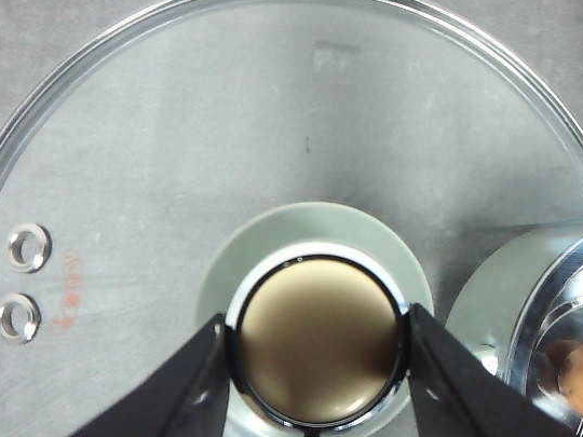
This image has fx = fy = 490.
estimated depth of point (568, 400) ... 12.3in
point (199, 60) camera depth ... 17.4in
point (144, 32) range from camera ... 6.7in
